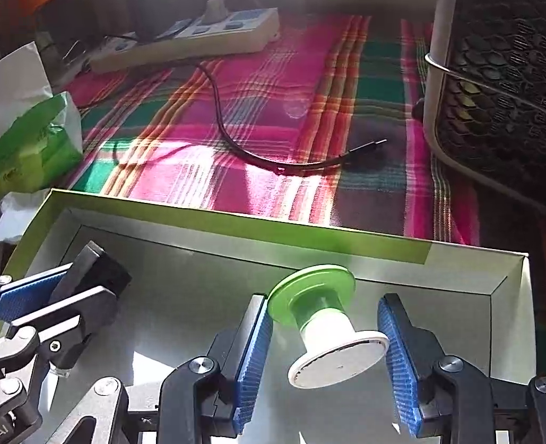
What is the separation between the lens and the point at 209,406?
0.071 m

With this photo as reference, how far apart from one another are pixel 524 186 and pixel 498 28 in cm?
7.7

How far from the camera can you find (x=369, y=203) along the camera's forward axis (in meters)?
0.159

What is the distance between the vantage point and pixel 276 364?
12.1 centimetres

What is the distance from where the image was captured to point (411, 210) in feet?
0.498

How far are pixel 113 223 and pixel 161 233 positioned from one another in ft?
0.120

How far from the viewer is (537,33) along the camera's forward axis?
0.256 feet

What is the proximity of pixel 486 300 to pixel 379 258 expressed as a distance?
0.055 m

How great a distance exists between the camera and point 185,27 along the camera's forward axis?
0.323 metres

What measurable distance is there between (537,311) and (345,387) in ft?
0.308

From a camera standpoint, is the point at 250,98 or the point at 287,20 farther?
the point at 287,20

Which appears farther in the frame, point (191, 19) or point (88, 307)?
point (191, 19)

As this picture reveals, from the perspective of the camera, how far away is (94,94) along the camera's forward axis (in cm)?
32.5

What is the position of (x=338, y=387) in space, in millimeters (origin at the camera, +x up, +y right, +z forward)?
(-63, 23, 111)

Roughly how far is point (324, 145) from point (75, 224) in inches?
6.58

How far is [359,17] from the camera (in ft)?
1.071

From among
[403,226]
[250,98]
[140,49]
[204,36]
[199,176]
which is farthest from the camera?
[140,49]

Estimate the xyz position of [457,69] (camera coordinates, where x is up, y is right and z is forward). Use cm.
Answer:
(6.8, 7.9, 11.6)

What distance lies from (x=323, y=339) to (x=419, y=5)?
44.0 centimetres

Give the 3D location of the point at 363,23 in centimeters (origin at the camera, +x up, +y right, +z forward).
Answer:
(22.9, 9.6, 31.5)

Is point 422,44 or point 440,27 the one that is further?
point 422,44

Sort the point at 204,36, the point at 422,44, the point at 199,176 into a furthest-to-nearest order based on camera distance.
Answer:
1. the point at 204,36
2. the point at 422,44
3. the point at 199,176

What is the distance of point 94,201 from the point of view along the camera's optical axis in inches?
6.14
